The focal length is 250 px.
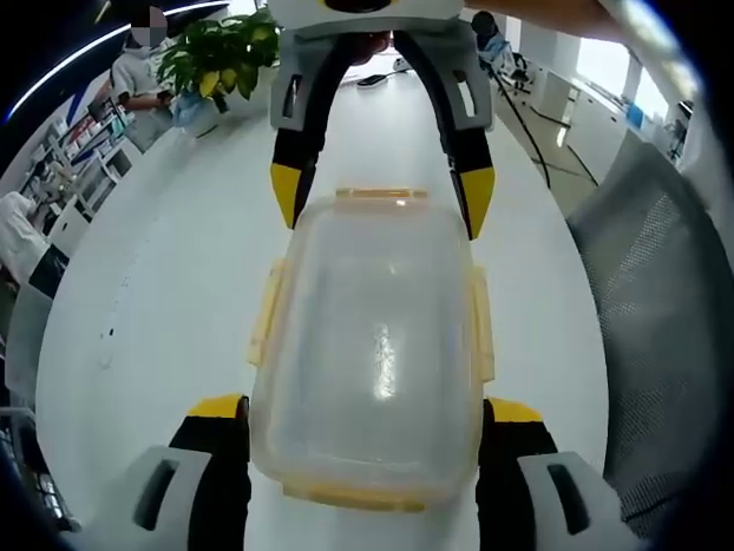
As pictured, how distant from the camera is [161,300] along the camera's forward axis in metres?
0.218

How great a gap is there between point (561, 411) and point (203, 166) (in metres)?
0.616

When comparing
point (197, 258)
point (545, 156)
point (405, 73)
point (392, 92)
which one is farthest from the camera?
point (545, 156)

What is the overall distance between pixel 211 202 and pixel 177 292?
14.6cm

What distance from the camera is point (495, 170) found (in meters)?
0.286

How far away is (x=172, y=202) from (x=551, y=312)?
0.551m

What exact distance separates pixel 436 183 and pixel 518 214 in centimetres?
10.4

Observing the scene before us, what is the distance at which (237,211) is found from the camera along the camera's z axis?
0.277 metres

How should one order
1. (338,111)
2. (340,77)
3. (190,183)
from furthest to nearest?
(338,111)
(190,183)
(340,77)

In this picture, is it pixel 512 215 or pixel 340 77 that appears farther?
pixel 512 215

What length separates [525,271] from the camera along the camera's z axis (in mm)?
203

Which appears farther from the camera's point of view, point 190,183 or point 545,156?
point 545,156

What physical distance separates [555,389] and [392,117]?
1.504 ft

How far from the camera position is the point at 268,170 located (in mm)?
319

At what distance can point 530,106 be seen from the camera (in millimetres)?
2324

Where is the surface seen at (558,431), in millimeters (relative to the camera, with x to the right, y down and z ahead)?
(155, 123, 125)

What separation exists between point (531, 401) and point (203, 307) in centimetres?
30.5

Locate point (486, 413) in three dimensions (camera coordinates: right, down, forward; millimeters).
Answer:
(51, 58, 85)

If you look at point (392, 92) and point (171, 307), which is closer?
point (171, 307)

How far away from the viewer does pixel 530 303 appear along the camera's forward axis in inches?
7.35

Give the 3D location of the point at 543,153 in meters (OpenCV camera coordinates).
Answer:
(1.611, -1.136, 1.661)

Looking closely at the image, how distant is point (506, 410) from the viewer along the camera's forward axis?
3.19 inches

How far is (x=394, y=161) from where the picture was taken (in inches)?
11.85
